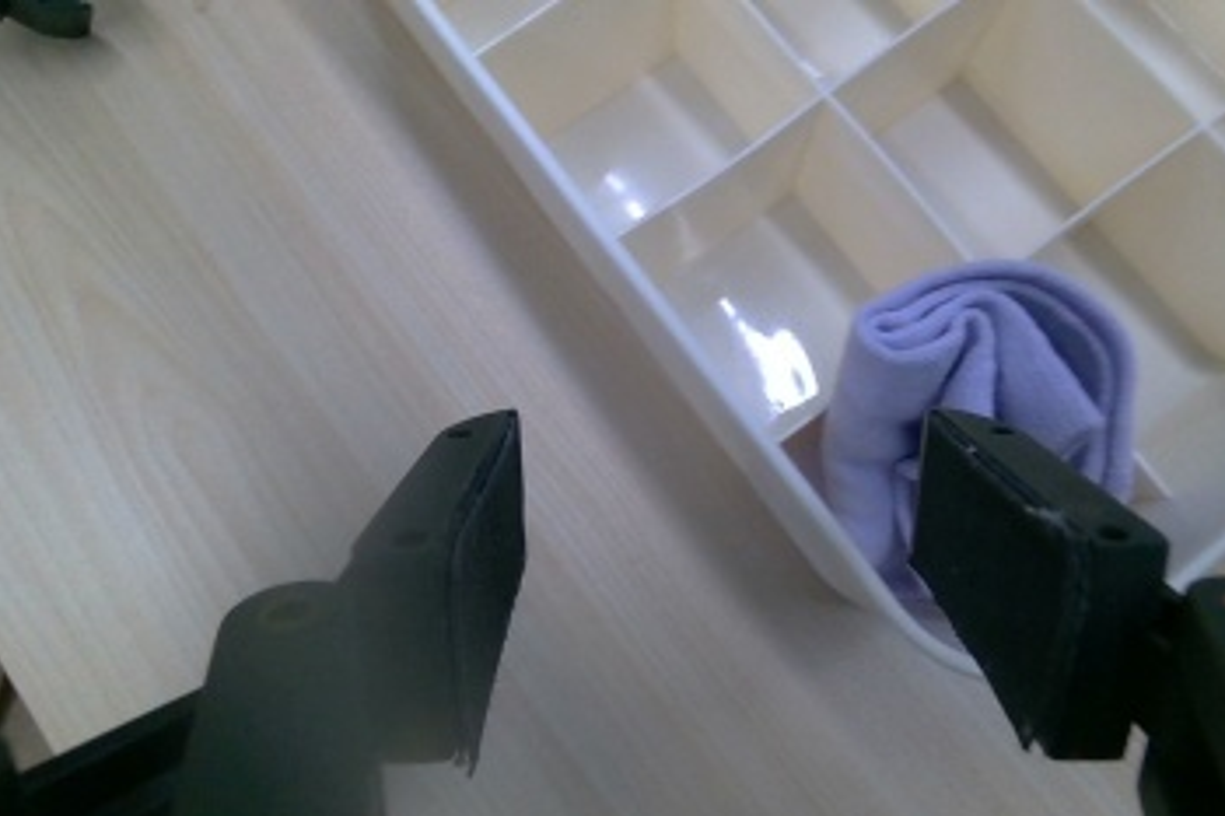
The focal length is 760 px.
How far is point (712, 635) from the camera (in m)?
0.199
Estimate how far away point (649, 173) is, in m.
0.222
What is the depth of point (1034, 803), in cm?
18.8
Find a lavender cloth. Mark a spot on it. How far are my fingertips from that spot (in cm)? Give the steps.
Where the fingertips would meet: pixel (713, 464), depth: about 11.2 cm
Lavender cloth: pixel (985, 341), depth: about 14.0 cm
Forward = object depth - fingertip depth = 14.0 - 11.2 = 2.8 cm
Right of the fingertips: about 5.2 cm
Down from the fingertips: about -2.1 cm
Straight-line distance = sqrt(forward^2 + right^2 + down^2) = sqrt(2.8^2 + 5.2^2 + (-2.1)^2) = 6.3 cm
